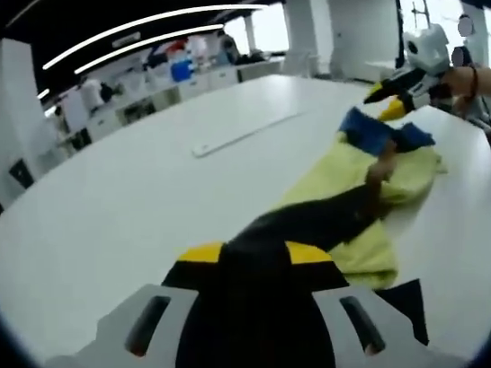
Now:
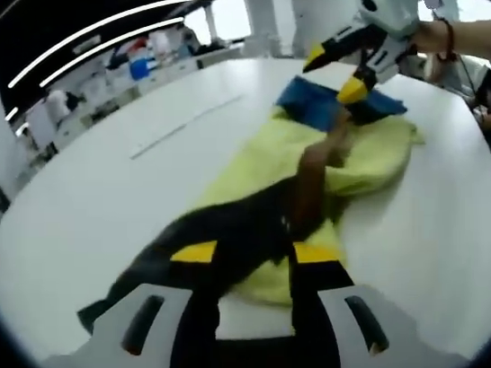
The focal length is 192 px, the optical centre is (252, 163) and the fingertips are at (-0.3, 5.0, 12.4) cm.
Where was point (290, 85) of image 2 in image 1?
[350, 115]
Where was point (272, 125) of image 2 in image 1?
[338, 147]
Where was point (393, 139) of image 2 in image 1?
[423, 166]
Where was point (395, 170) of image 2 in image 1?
[423, 189]
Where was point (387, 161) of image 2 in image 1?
[418, 181]
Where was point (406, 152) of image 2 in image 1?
[431, 176]
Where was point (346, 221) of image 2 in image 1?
[388, 223]
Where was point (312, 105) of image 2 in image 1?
[367, 134]
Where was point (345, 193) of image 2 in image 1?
[390, 201]
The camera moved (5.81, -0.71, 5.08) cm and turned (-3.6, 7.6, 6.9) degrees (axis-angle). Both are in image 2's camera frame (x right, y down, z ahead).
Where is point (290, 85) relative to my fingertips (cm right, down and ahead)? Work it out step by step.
Match in image 1: (350, 115)
Lens distortion: too large to triangulate
Depth ≈ 23.5 cm
Right of the camera ≈ 5.1 cm
Down from the camera ≈ -10.4 cm
From the fingertips = (right, down, depth) - fingertips = (5.1, -10.4, 23.5) - (-0.3, 5.0, 12.4) = (5.4, -15.4, 11.1) cm
Would closing now pinch that exact spot? no
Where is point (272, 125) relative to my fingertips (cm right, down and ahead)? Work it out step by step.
Match in image 1: (338, 147)
Lens distortion: too large to triangulate
Depth ≈ 20.1 cm
Right of the camera = (x - centre x) · depth / focal length = (272 - 252) · 20.1 / 192 = 2.1 cm
Down from the camera = (y - centre y) · depth / focal length = (125 - 163) · 20.1 / 192 = -4.0 cm
From the fingertips = (right, down, depth) - fingertips = (2.1, -4.0, 20.1) - (-0.3, 5.0, 12.4) = (2.4, -9.0, 7.7) cm
Would closing now pinch that exact spot? no
